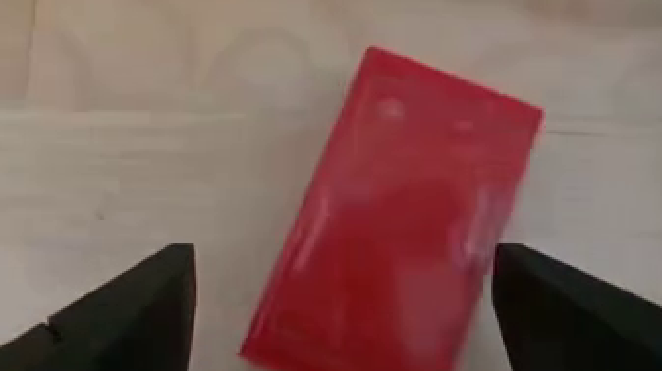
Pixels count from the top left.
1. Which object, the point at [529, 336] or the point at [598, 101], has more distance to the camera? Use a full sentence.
Comparing the point at [598, 101] and the point at [529, 336], the more distant object is the point at [598, 101].
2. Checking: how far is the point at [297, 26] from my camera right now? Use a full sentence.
As far as I can tell, the point at [297, 26] is 0.142 metres from the camera.
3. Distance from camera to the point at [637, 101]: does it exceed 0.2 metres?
No.
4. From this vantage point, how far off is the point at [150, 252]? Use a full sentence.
The point at [150, 252] lies at roughly 0.131 metres from the camera.
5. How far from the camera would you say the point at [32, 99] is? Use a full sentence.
The range from the camera to the point at [32, 99] is 0.136 metres.
